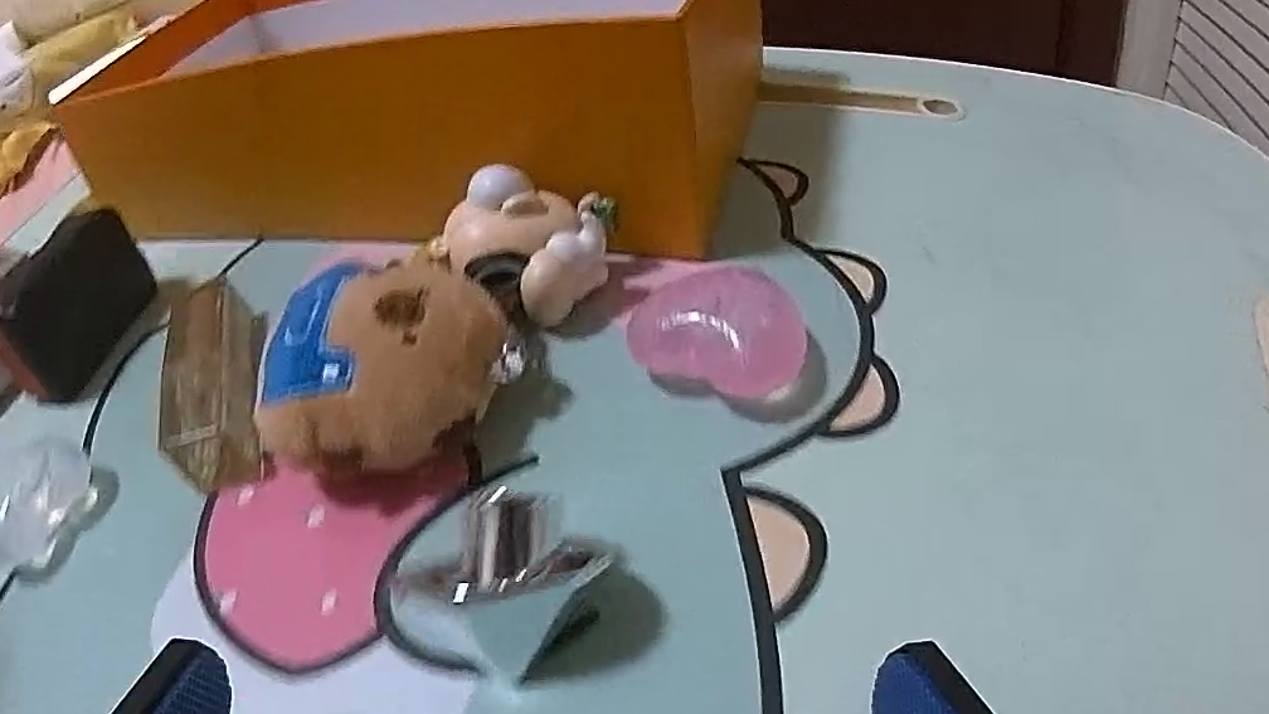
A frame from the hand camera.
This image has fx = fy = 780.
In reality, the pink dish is 3.9 cm wide.
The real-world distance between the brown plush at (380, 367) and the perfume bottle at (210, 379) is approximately 5.8 cm.
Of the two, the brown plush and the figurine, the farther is the figurine.
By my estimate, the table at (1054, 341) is 16.1 cm from the camera.
